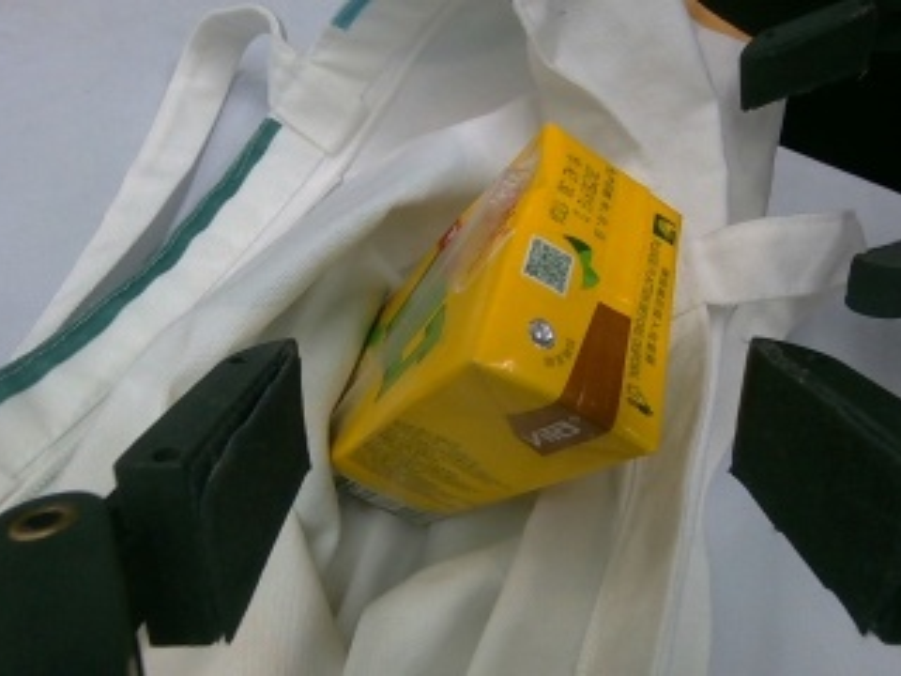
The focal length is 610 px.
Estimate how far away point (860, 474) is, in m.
0.070
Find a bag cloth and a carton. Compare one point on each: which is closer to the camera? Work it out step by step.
Bag cloth: at (550, 584), depth ≈ 14.2 cm
Carton: at (505, 398), depth ≈ 11.3 cm
Comparison: 11.3 < 14.2
Answer: carton
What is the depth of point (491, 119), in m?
0.190
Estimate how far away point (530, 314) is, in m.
0.113
